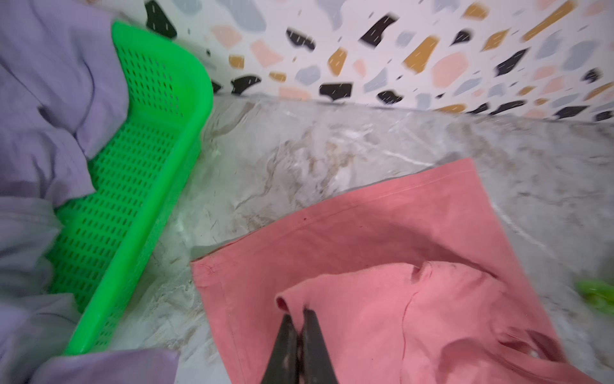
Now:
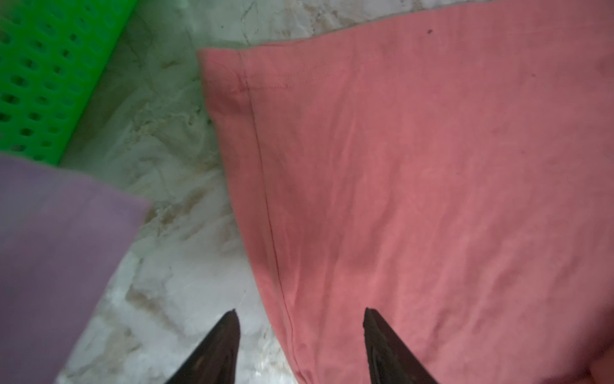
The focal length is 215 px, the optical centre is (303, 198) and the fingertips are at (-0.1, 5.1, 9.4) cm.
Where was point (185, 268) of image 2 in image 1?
[186, 379]
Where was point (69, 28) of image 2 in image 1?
[131, 268]
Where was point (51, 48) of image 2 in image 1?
[124, 279]
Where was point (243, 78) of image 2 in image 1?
[213, 267]
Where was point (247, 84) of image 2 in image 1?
[215, 270]
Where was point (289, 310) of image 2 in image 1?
out of view
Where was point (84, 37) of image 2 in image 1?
[136, 268]
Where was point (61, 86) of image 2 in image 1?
[124, 294]
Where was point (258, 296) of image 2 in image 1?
out of view
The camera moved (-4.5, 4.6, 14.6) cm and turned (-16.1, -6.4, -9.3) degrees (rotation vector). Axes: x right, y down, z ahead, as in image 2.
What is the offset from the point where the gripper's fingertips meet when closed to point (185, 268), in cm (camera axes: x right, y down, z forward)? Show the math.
Same point in image 1: (186, 379)
Lens distortion: small
Without the rotation = (186, 379) rotated by (16.1, 6.4, 9.3) degrees = (213, 274)
Disparity in x = 213 - 185 = 28 px
Pixels from centre = 213 - 303 = -90 px
Depth = (focal length × move right - pixels from centre × move ahead) / disparity = (215 × (-4.5) - (-90) × 14.6) / 28 = (-967.5 - (-1314)) / 28 = 346.5 / 28 = 12.4 cm
Right of the camera ≈ -6.8 cm
Down from the camera ≈ 3.8 cm
From the fingertips = (right, down, depth) - fingertips = (-6.8, 3.8, 12.4) - (-0.1, 5.1, 9.4) = (-6.7, -1.3, 3.0) cm
Between the fingers? no
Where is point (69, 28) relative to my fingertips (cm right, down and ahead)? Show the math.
Same point in image 1: (131, 268)
Lens distortion: small, but non-square pixels can throw off triangulation
Depth ≈ 9.6 cm
Right of the camera ≈ -10.4 cm
Down from the camera ≈ -7.1 cm
From the fingertips = (right, down, depth) - fingertips = (-10.4, -7.1, 9.6) - (-0.1, 5.1, 9.4) = (-10.3, -12.2, 0.2) cm
Between the fingers? no
